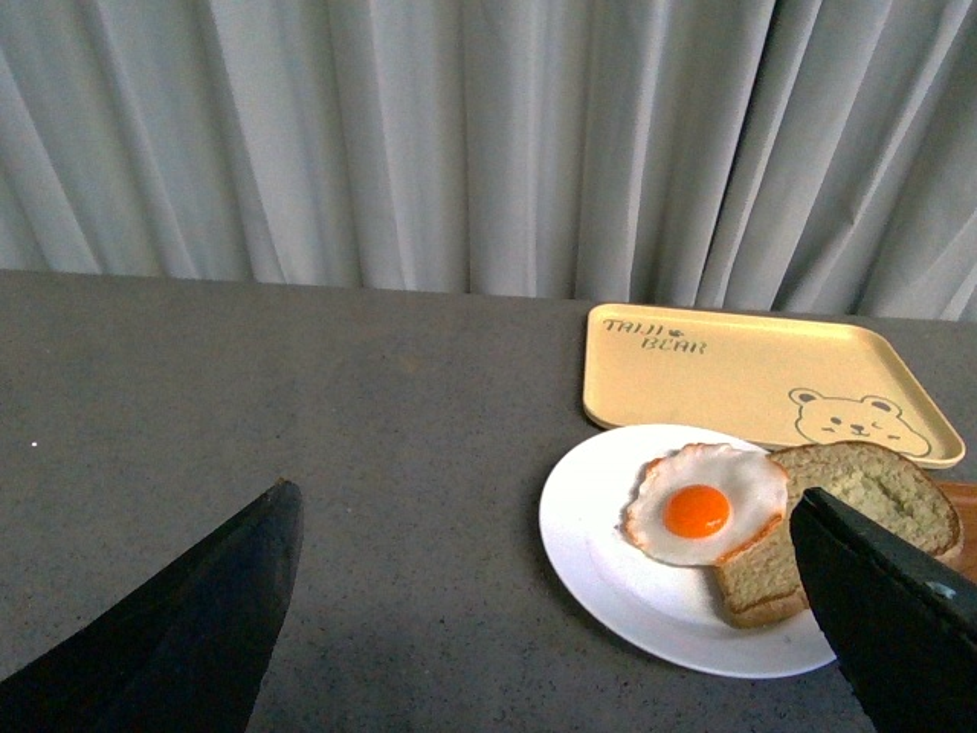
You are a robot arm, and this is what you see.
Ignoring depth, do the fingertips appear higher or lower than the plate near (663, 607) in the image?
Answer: The fingertips are higher in the image.
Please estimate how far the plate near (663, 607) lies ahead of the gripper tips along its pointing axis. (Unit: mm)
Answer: That'd be 165 mm.
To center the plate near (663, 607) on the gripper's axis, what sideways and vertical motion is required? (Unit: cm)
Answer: The gripper should go 9.5 cm right and 22.9 cm down.
